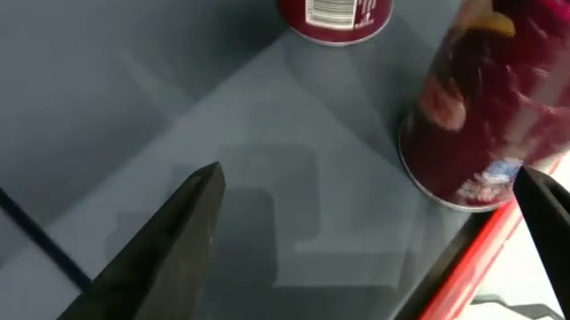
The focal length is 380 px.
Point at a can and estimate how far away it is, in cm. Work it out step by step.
Position in the image: (337, 12)
Edges: (282, 13), (390, 13)
Span in the image = 390 - 282 = 108 px
Real span ≈ 5.8 cm
Distance = focal length × real span / span in the image = 380 × 5.8 / 108 = 20.4 cm
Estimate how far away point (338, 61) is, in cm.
20.9
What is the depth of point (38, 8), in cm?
21.0
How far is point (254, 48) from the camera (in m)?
0.207
